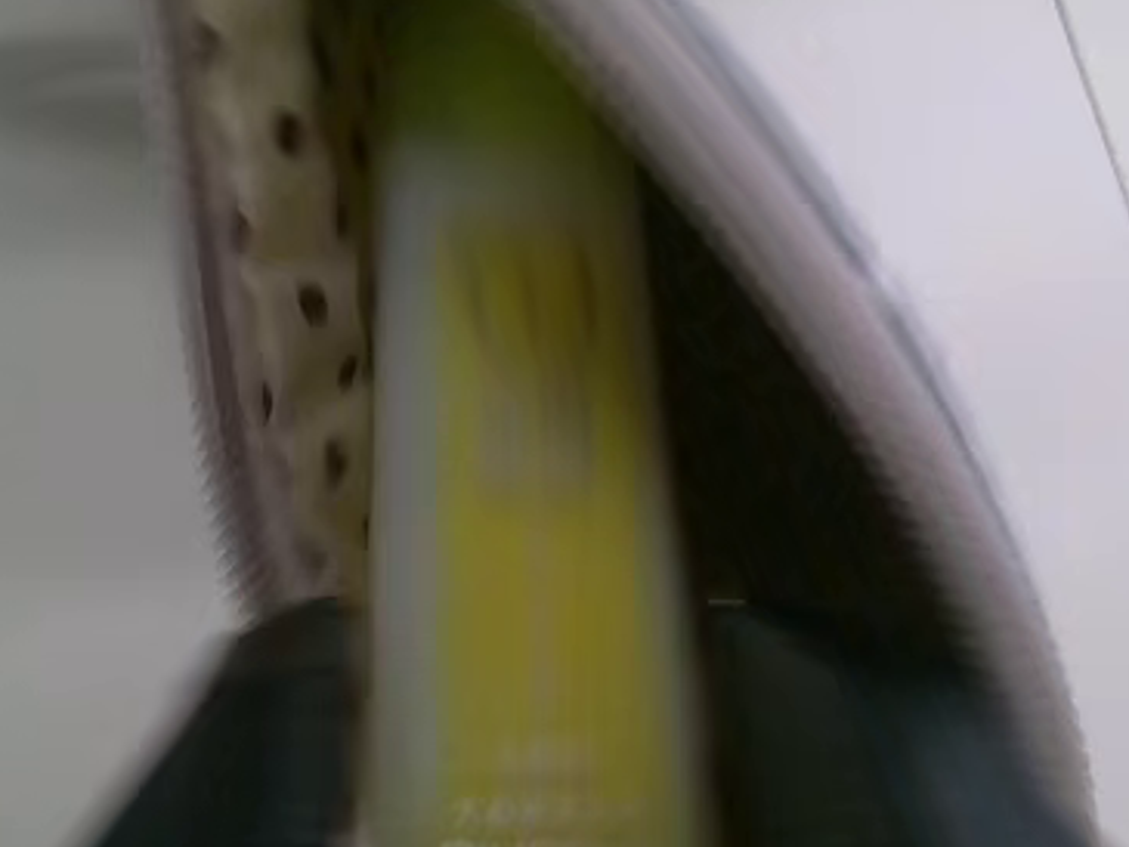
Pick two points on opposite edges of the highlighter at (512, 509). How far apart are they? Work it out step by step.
Actual size: about 2.3 cm
Edges: (373, 519), (672, 498)
Size in the image = sqrt((672 - 373)^2 + (519 - 498)^2) = 300 px
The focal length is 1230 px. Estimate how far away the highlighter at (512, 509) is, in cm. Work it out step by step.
Distance = focal length * actual size / size in the image = 1230 * 2.3 / 300 = 9.4 cm
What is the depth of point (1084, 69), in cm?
28.8
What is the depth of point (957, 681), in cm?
7.6
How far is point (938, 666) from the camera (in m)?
0.078
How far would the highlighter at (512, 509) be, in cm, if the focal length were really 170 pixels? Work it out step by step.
Distance = focal length * actual size / size in the image = 170 * 2.3 / 300 = 1.3 cm
